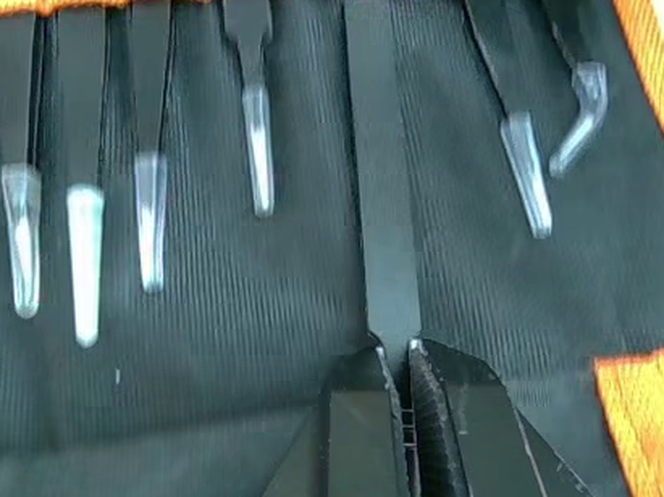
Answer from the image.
Question: At what distance from the camera does the long flat black tweezer at pixel (383,189) appear?
Answer: 11.6 cm

Question: distance from camera to the spot at pixel (298,50)?
Answer: 12.8 cm

Question: How far into the scene is the spot at pixel (172,149), counting from the camera?
Answer: 11.9 cm

Question: Say the depth of the spot at pixel (506,150).
Answer: 12.6 cm

Question: What's the camera depth reading for the spot at pixel (181,279)?
Answer: 11.0 cm

Question: Depth to the spot at pixel (256,336), please.
Answer: 10.6 cm

Question: I'd like the distance from the camera to the spot at pixel (605,430).
Answer: 10.4 cm

